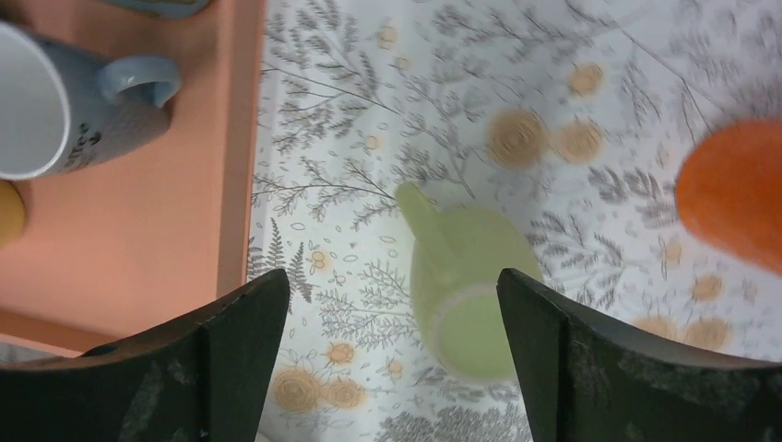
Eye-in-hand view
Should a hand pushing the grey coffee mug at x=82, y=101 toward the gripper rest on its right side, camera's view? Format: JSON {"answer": "no"}
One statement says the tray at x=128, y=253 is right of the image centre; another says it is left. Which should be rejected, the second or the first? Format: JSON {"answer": "the first"}
